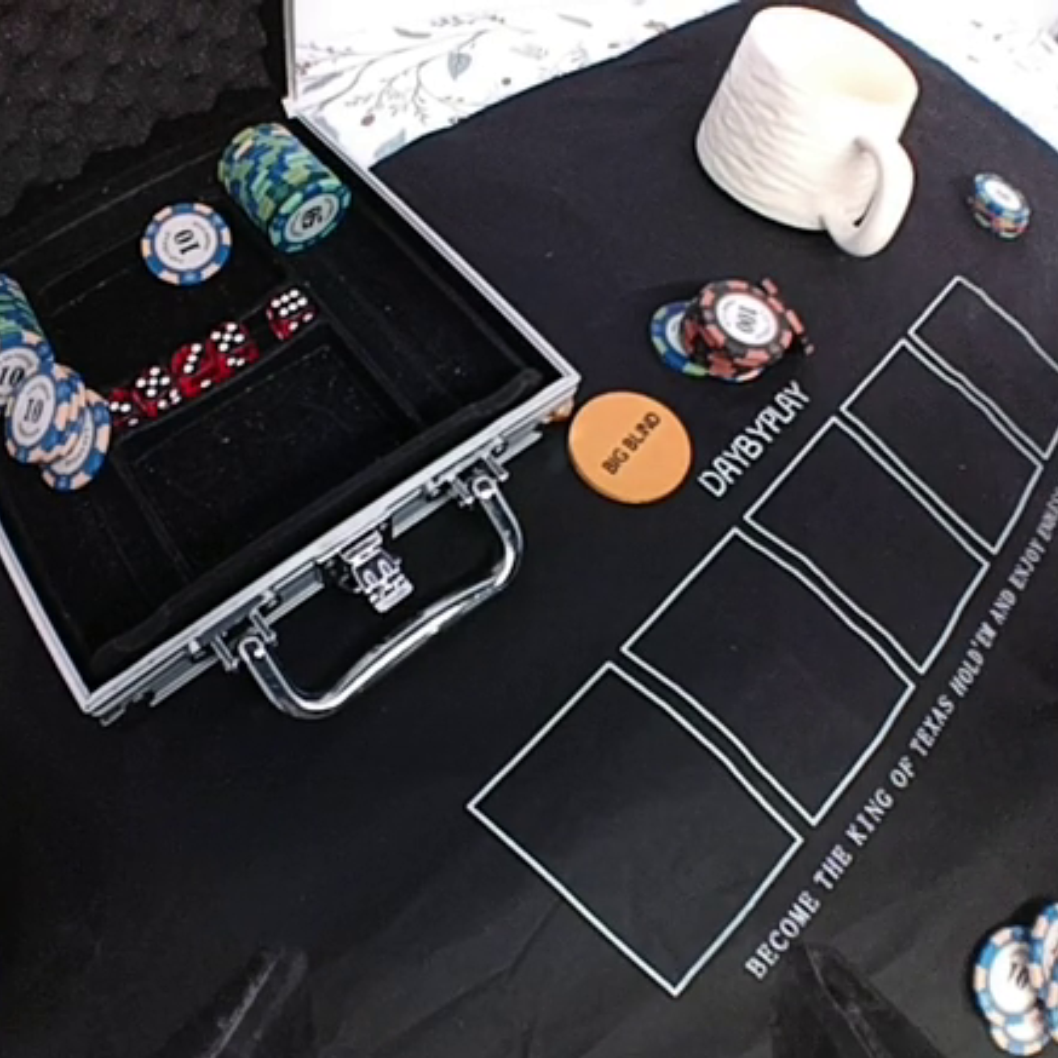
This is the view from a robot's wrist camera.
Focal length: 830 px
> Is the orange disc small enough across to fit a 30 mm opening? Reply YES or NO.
NO
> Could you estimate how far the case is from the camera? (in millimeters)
approx. 286 mm
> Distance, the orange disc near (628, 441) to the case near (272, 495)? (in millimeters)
approx. 137 mm
